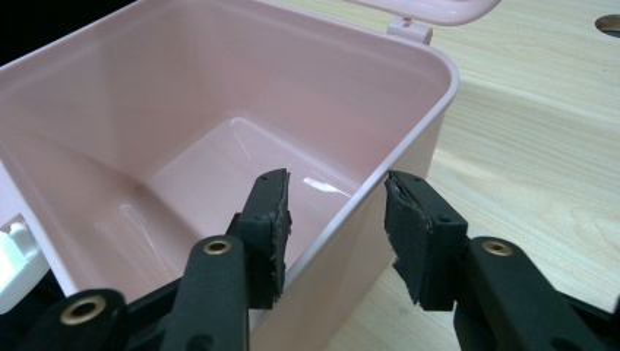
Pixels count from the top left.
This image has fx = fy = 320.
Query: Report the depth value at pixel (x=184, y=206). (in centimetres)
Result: 26
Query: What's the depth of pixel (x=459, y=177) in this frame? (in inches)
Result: 10
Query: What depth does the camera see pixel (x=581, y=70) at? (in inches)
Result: 12
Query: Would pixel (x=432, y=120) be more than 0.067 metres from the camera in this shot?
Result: Yep
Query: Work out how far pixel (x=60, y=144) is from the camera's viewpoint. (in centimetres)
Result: 22
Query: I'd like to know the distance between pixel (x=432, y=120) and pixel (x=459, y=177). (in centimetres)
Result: 16
